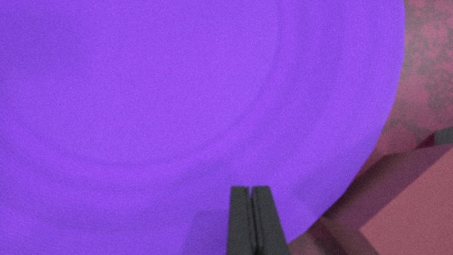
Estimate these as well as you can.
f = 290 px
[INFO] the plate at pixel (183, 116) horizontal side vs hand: Left.
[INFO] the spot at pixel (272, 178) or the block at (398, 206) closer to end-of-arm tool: The spot at pixel (272, 178).
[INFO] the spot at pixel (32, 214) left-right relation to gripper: Left.
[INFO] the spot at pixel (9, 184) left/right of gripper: Left.
